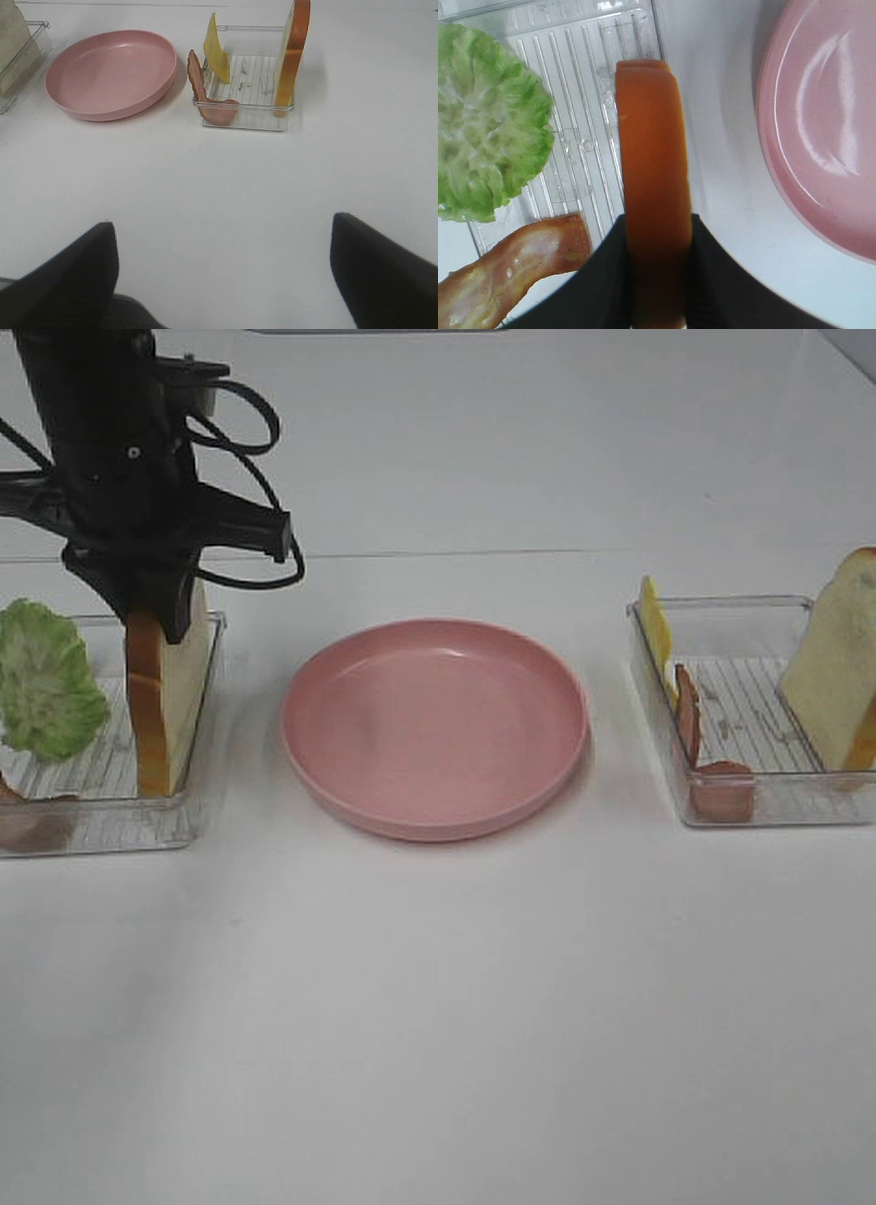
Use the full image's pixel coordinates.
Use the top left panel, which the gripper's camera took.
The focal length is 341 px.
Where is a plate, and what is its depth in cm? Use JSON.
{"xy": [113, 72], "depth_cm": 56.8}
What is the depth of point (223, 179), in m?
0.428
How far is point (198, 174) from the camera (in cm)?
43.5
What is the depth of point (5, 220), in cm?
41.0
